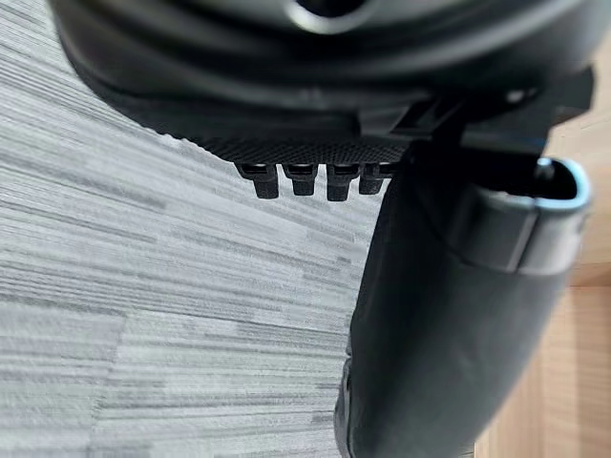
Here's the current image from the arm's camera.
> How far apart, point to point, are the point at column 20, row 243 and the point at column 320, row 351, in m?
about 0.595 m
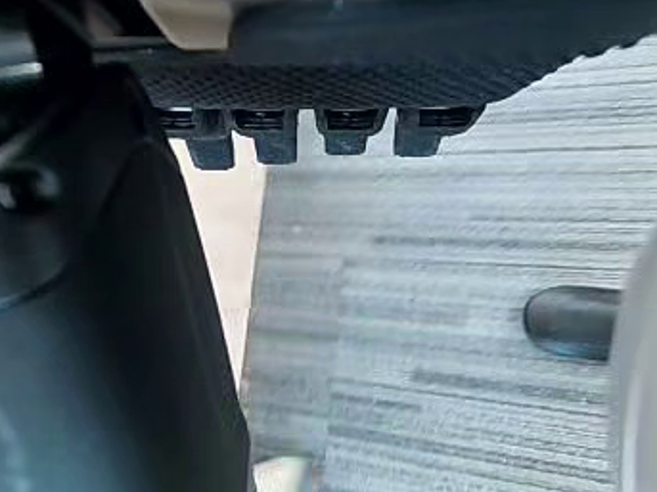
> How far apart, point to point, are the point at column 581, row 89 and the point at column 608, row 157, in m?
about 0.078 m
